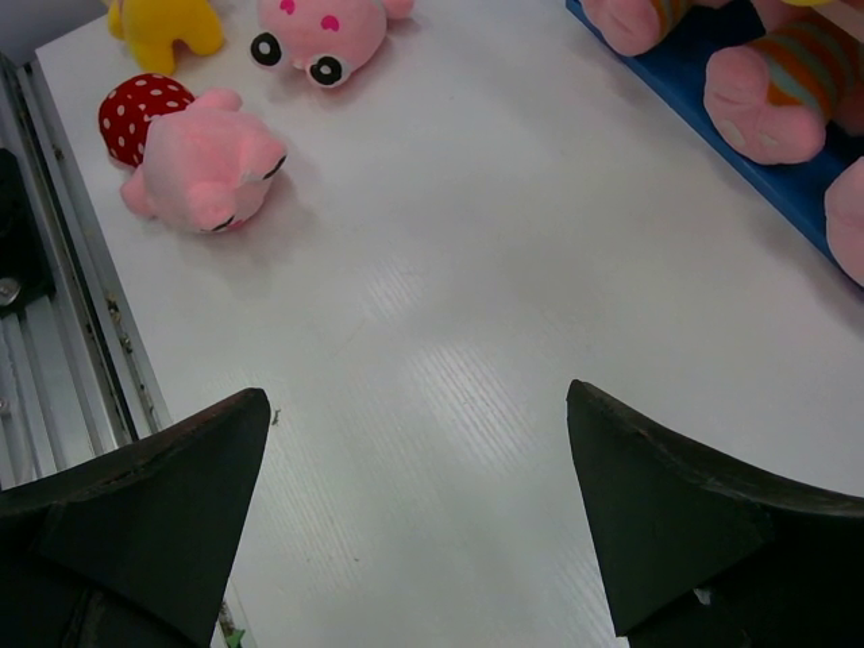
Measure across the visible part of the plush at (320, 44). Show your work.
Real span ~ 11.8 cm
Edges: (251, 44), (381, 44)
Span in pixels = 381 - 251 = 130 px
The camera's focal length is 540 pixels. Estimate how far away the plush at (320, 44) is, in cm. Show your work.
Depth = focal length * real span / span in pixels = 540 * 11.8 / 130 = 49.0 cm
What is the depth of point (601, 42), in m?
0.50
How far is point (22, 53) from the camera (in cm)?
64.1
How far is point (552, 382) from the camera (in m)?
0.37
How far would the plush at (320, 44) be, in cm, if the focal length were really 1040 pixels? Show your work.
Depth = focal length * real span / span in pixels = 1040 * 11.8 / 130 = 94.4 cm
